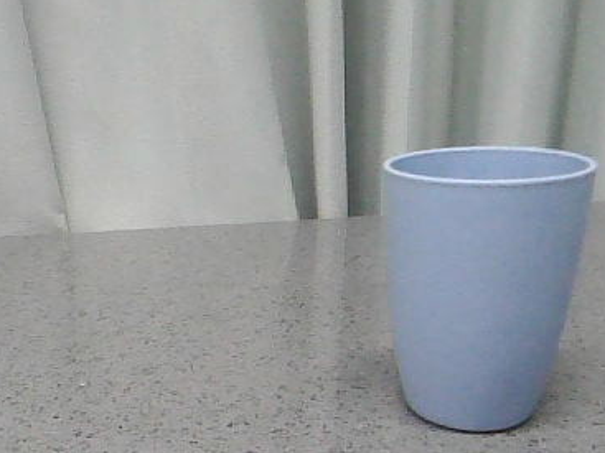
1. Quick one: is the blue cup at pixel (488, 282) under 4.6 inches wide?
Yes
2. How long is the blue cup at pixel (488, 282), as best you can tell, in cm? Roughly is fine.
About 12 centimeters
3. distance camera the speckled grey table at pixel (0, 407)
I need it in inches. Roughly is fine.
About 15 inches
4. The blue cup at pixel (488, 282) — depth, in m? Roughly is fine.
About 0.30 meters
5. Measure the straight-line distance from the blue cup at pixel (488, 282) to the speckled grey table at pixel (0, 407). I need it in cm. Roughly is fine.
About 22 centimeters
